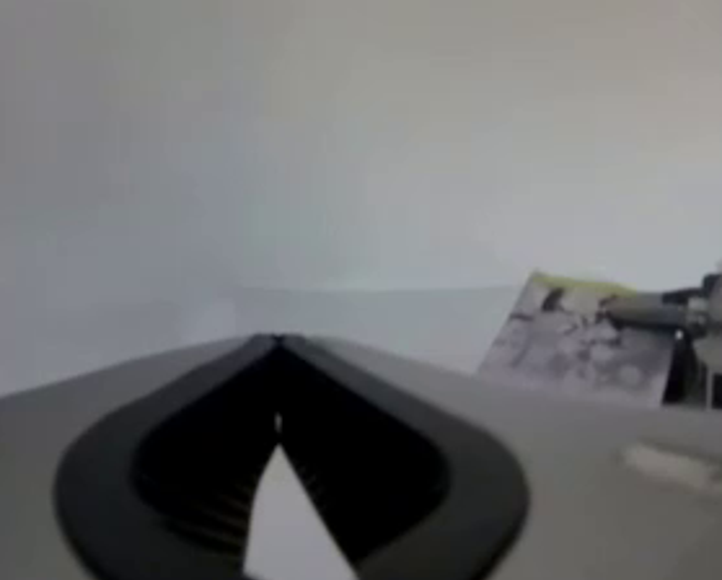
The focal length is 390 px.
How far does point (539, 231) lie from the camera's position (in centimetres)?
66.0

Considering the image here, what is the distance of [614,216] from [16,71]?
1007mm

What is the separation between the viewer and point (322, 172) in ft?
1.689

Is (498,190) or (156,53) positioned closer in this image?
(156,53)

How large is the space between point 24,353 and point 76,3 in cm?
56.5

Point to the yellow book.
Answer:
(586, 337)

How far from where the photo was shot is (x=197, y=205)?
0.491 metres

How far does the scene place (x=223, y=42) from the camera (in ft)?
1.289

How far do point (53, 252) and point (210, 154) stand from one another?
0.291m

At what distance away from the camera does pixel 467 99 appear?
518mm

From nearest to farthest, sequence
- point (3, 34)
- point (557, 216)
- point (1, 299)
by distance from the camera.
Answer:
1. point (3, 34)
2. point (1, 299)
3. point (557, 216)

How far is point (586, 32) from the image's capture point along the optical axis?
1.688 feet

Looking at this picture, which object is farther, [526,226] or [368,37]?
[526,226]

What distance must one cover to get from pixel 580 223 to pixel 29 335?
0.948m

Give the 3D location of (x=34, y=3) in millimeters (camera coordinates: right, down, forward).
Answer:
(-409, -340, 289)

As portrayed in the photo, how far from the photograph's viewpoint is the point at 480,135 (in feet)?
1.802

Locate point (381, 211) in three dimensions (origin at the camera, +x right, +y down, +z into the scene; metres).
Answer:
(0.032, -0.112, 0.566)

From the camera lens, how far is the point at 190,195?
0.481 metres
